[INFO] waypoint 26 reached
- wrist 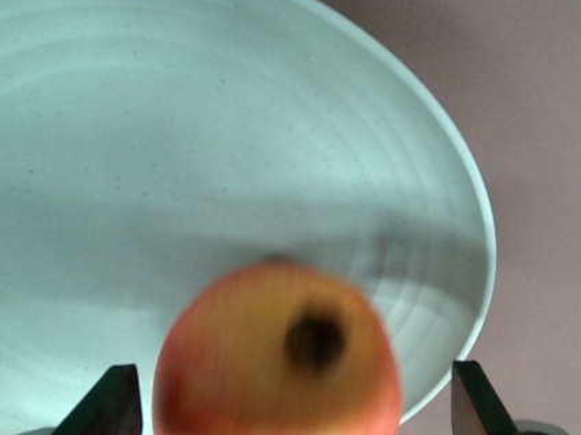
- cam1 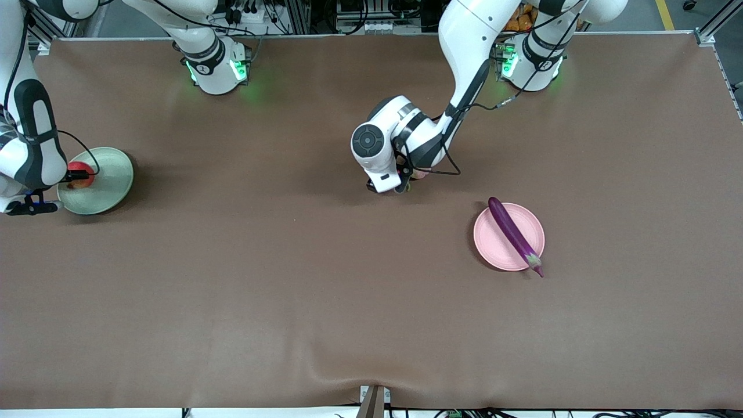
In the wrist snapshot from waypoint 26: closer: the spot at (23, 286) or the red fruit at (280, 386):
the red fruit at (280, 386)
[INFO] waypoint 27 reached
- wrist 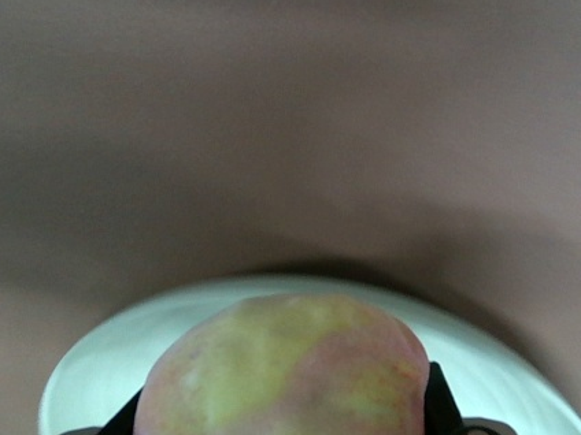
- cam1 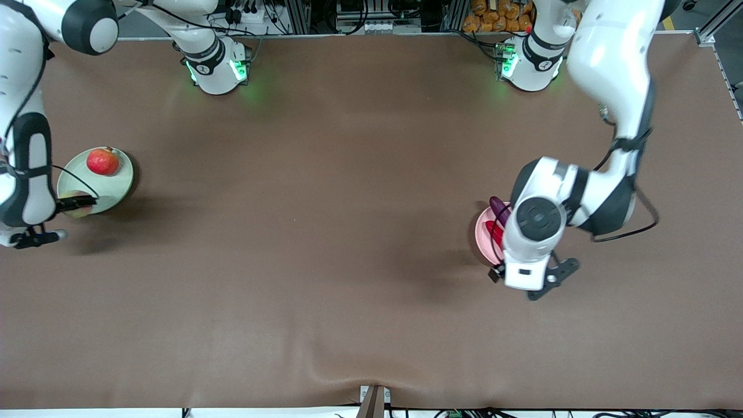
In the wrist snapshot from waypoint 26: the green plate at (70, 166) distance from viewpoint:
16 cm
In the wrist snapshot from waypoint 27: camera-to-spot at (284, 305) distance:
13 cm
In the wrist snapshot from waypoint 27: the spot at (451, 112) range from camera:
14 cm
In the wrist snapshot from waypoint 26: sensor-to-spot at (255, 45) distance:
14 cm
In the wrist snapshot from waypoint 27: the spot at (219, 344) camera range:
12 cm
